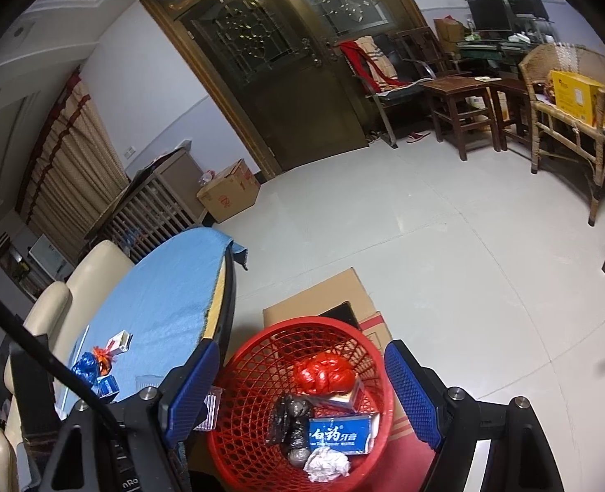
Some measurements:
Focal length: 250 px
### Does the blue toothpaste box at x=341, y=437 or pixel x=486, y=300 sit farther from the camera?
pixel x=486, y=300

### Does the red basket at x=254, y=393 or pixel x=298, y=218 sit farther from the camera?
pixel x=298, y=218

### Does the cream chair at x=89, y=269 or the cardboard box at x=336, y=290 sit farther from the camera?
the cream chair

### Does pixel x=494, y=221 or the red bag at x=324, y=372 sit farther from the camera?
pixel x=494, y=221

